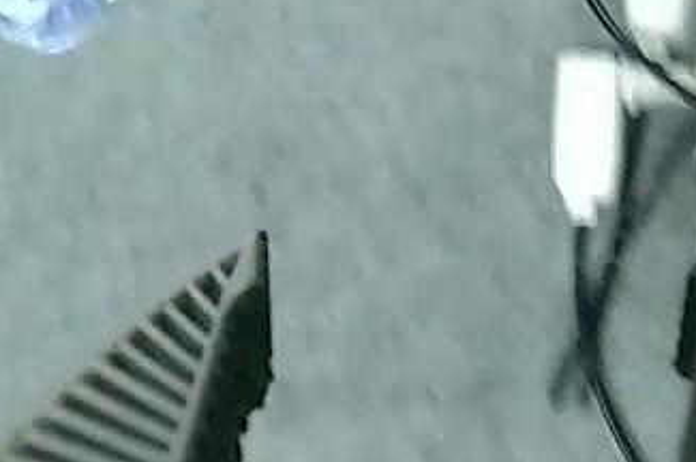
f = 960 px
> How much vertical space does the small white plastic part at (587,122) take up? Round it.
Approx. 3 centimetres
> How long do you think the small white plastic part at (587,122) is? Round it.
Approx. 6 centimetres
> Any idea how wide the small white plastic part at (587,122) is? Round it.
Approx. 2 centimetres
